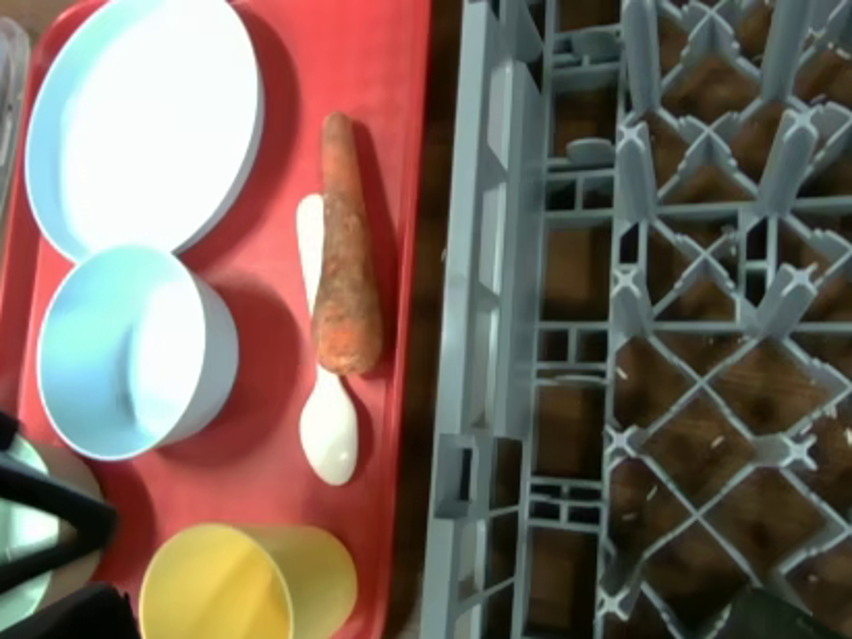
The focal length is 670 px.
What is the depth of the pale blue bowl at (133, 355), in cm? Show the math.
Physical span ≈ 11.9 cm
Opposite edges: (39, 383), (228, 312)
Span in pixels = √((228 - 39)² + (383 - 312)²) = 202 px
Depth = focal length × physical span / span in pixels = 670 × 11.9 / 202 = 39.5 cm
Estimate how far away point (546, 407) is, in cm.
31.9
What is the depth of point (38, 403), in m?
0.442
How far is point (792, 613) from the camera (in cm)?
8.1
